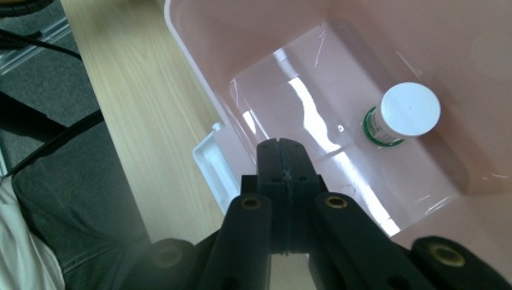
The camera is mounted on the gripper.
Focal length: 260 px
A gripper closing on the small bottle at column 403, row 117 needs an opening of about 36 mm.
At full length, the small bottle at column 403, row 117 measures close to 61 mm.
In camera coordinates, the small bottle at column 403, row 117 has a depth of 186 mm.
